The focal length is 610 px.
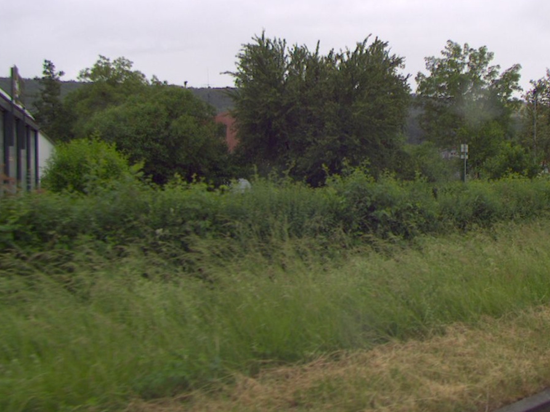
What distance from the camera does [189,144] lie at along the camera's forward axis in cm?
2329

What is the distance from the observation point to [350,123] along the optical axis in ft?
82.1

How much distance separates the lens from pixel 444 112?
6155 centimetres

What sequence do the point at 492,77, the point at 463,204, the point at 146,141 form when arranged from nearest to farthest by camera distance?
1. the point at 463,204
2. the point at 146,141
3. the point at 492,77

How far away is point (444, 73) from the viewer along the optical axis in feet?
207

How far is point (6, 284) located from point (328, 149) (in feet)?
68.1

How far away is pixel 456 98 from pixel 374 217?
59382 millimetres

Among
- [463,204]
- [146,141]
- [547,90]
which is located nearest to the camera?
[463,204]

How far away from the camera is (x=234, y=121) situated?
27.2m

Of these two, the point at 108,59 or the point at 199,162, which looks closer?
the point at 199,162

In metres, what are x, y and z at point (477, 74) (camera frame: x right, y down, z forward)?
(20.42, -12.80, 60.40)

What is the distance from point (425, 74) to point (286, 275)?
59.6 metres

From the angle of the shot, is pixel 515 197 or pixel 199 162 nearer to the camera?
pixel 515 197

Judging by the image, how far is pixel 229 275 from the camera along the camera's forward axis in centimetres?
640

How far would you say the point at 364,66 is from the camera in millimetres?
27988

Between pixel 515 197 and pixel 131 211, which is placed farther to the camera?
pixel 515 197

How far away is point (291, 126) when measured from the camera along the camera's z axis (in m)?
26.0

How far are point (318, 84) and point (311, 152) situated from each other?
136 inches

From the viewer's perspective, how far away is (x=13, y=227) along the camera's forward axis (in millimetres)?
5511

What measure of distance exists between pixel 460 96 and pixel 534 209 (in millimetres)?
52635

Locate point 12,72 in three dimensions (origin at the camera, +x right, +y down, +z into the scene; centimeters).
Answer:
(-723, -357, 1715)

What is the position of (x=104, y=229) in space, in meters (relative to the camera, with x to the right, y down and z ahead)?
(-1.70, 0.22, 6.25)

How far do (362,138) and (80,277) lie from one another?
19.2 m
